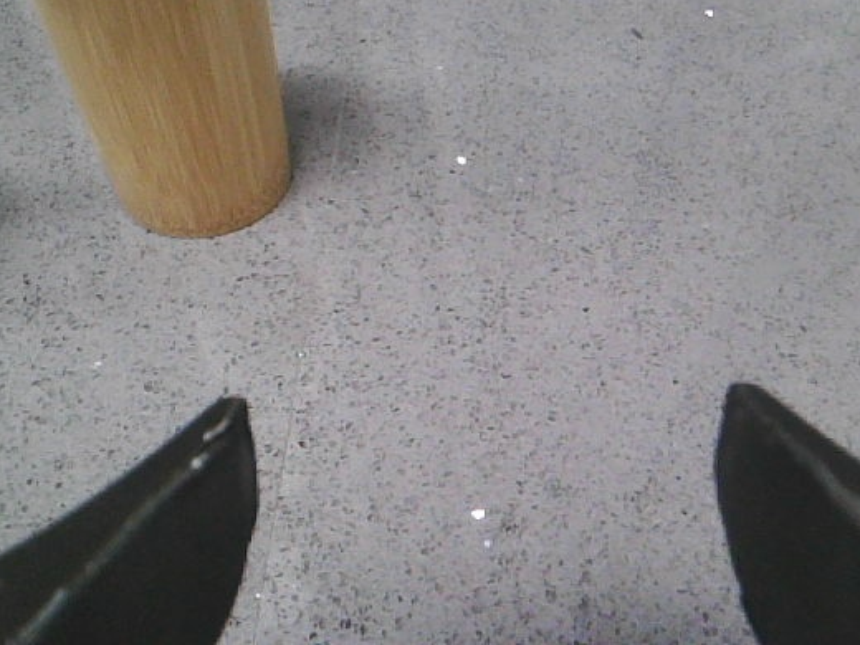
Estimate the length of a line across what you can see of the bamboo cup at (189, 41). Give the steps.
Actual size ≈ 7.8 cm
Edges: (73, 93), (268, 6)
Size in pixels = sqrt((268 - 73)^2 + (93 - 6)^2) = 214 px
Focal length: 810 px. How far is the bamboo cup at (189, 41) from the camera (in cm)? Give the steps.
Distance from the camera = focal length * actual size / size in pixels = 810 * 7.8 / 214 = 29.5 cm
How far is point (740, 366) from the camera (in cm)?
34.0
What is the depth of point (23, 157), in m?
0.39
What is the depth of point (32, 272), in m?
0.34
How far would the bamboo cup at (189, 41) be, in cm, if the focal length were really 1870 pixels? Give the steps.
Distance from the camera = focal length * actual size / size in pixels = 1870 * 7.8 / 214 = 68.2 cm
